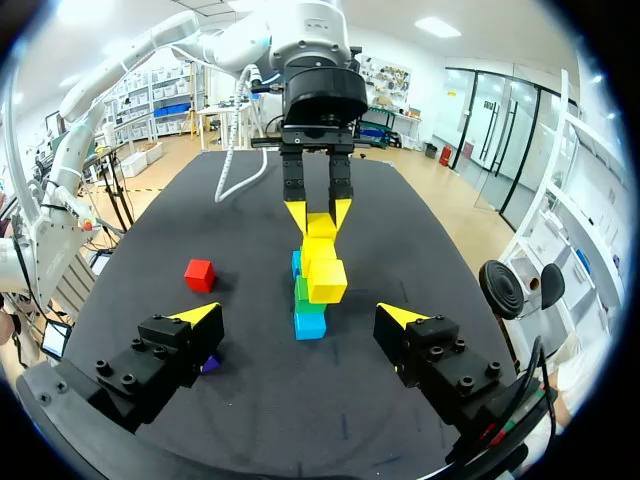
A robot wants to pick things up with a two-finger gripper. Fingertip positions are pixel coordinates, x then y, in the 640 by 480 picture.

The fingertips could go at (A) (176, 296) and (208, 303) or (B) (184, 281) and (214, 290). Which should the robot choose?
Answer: B

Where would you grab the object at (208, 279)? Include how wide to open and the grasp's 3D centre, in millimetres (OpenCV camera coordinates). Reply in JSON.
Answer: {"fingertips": [[182, 276], [221, 287]], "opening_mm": 64, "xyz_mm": [-140, 66, 250]}

